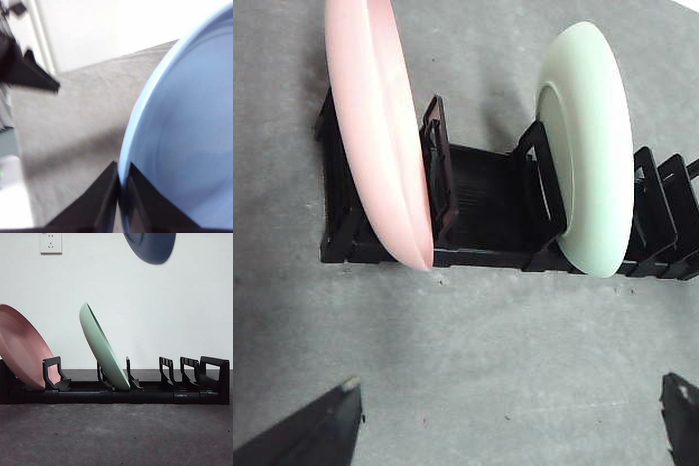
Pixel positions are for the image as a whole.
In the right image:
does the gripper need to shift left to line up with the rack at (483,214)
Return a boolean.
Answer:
true
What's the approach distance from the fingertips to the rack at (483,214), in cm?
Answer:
34.3 cm
